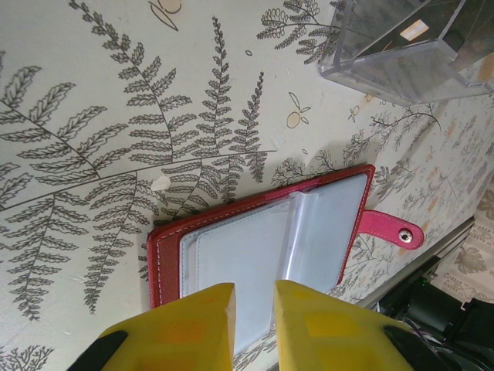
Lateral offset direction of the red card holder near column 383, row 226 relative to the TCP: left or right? The answer is right.
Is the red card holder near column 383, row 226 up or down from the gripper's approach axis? It's down.
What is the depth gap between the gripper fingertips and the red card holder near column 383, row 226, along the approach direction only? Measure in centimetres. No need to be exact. 12 centimetres or so.
